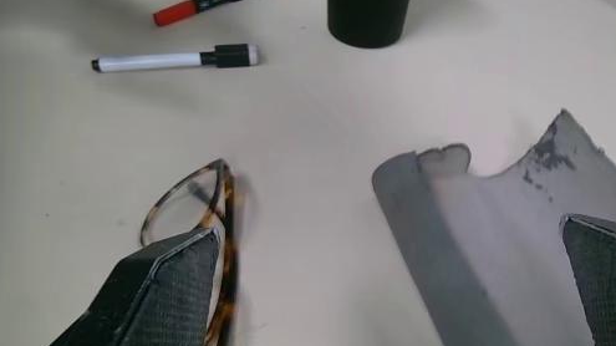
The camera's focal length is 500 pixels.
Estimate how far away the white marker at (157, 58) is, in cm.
32.4
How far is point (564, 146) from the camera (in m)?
0.259
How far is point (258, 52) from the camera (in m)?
0.357
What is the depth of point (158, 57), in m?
0.329
